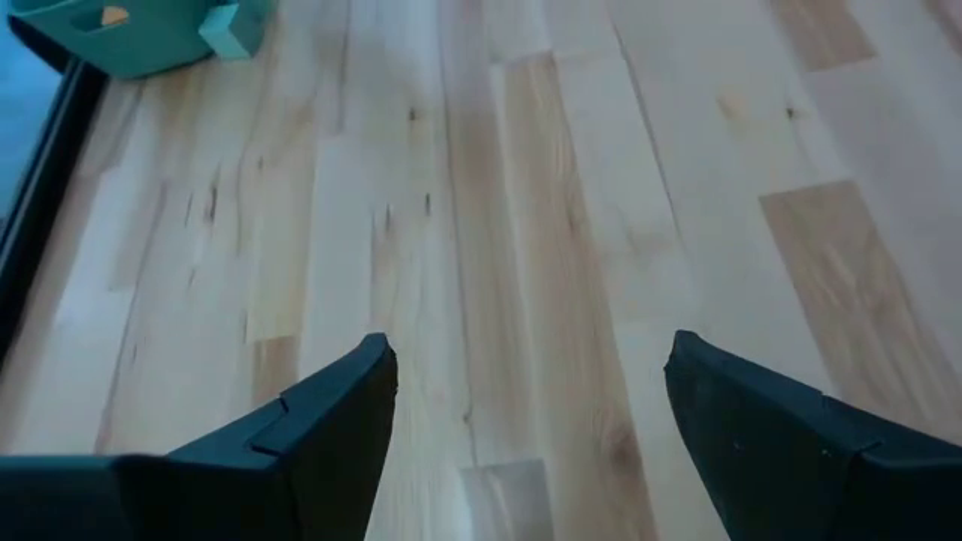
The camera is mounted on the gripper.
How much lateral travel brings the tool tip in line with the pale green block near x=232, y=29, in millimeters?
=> 217mm to the left.
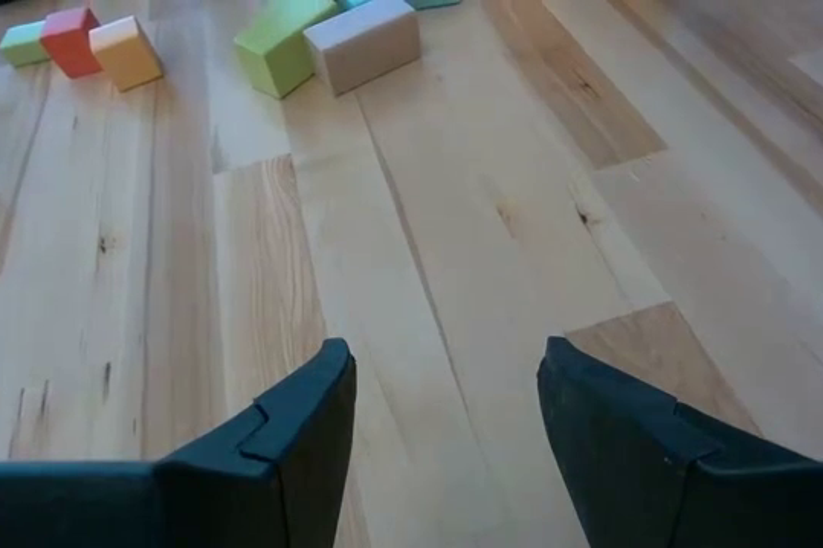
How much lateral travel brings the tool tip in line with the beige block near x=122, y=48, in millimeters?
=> 184mm to the left.
